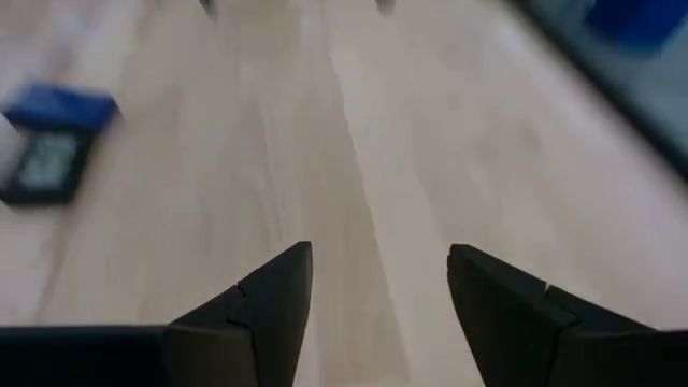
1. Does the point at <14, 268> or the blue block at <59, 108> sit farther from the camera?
the blue block at <59, 108>
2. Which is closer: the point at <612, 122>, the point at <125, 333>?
the point at <125, 333>
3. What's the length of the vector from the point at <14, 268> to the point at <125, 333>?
8.8 in
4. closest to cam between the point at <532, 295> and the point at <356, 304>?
the point at <532, 295>
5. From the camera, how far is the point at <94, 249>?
8.0 in
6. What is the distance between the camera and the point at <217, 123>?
11.3 in
